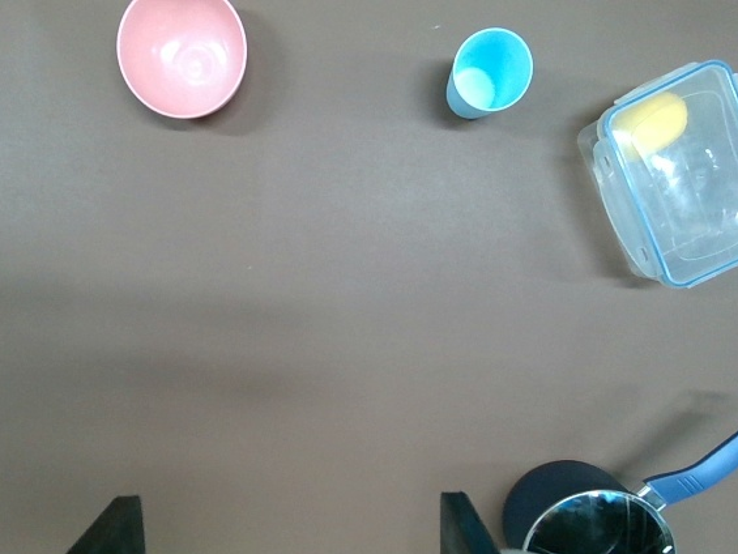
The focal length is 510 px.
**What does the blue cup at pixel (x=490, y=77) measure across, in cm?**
8.3 cm

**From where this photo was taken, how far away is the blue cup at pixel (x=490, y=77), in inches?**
21.8 in

